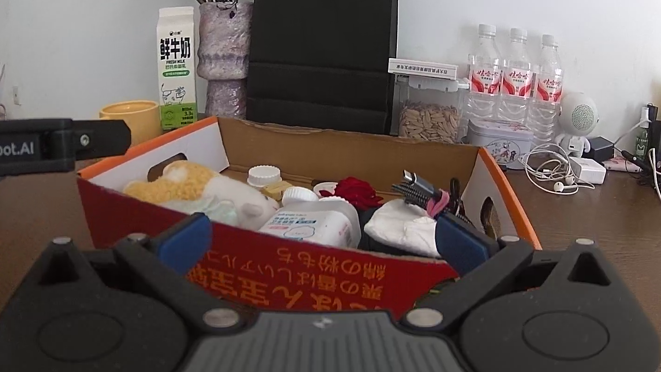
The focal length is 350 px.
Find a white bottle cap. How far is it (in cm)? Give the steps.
Position in the image: (294, 194)
Edges: (282, 197), (314, 192)
Apparent size = √((314 − 282)² + (197 − 192)²) = 32 px
Physical size ≈ 2.6 cm
Depth = focal length × physical size ÷ apparent size = 350 × 2.6 ÷ 32 = 28.4 cm
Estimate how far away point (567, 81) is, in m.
0.543
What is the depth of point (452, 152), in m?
0.363
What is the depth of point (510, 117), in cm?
54.9
